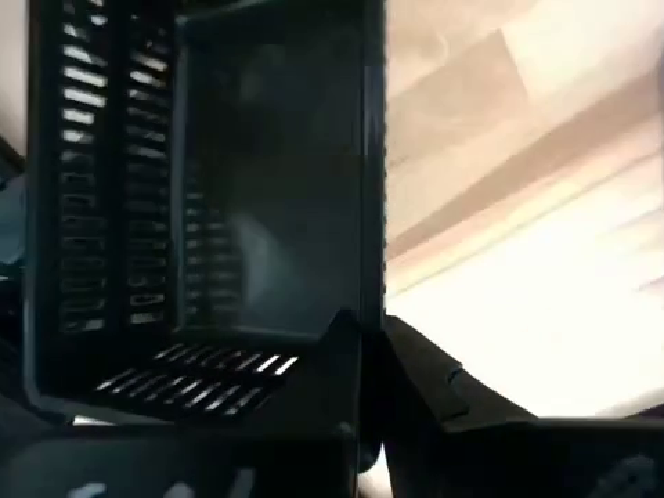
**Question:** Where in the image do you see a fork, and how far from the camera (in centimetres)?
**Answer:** There isn't a fork in this view.

